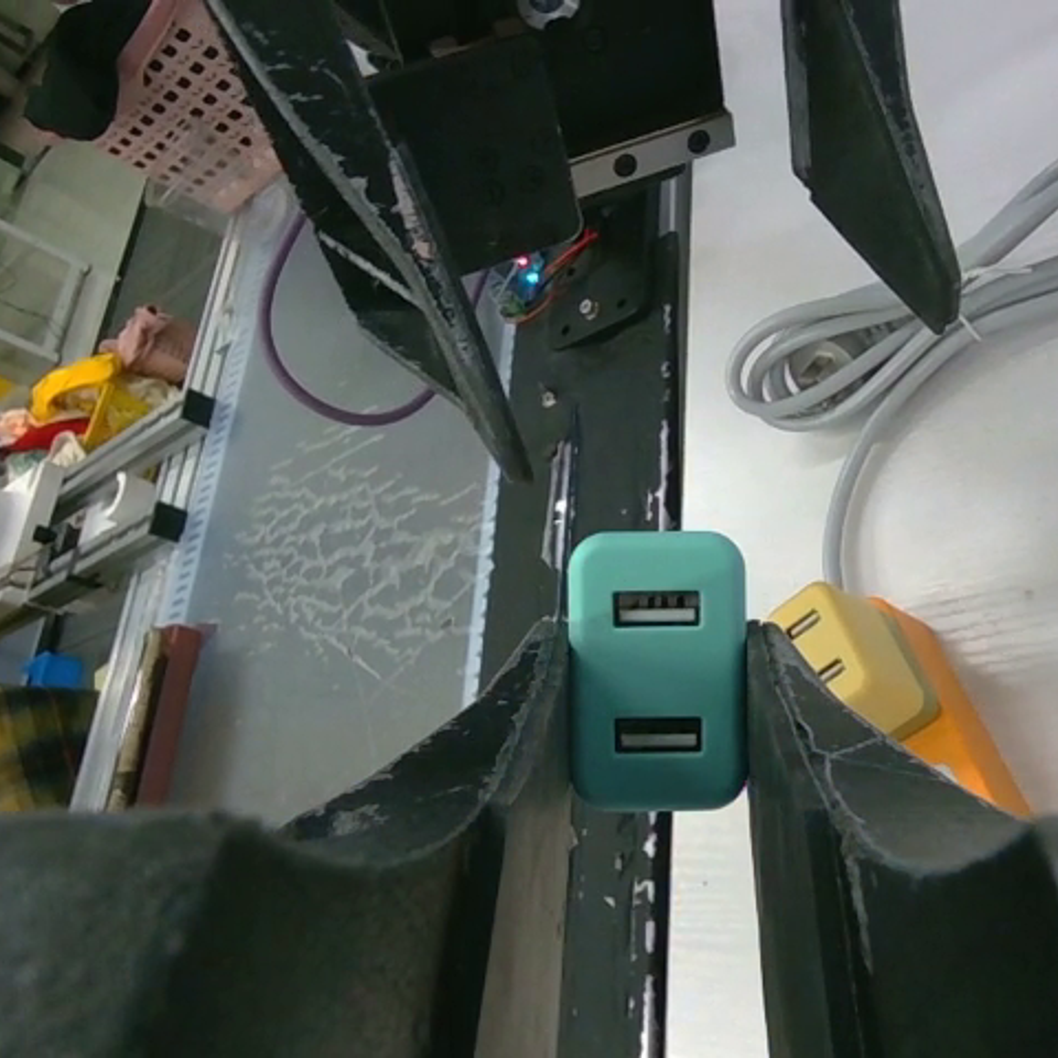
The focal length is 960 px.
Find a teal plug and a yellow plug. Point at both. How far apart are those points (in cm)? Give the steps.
Teal plug: pixel (653, 583), depth ~ 13.4 cm
Yellow plug: pixel (836, 627), depth ~ 27.7 cm
Difference in the image plane ~ 5.4 cm
Depth difference = 27.7 - 13.4 = 14.3 cm
Total distance = sqrt(difference in the image plane**2 + depth difference**2) = sqrt(5.4**2 + 14.3**2) = 15.3 cm
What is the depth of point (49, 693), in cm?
102.0
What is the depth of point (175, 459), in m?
0.829
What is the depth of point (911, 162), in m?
0.184
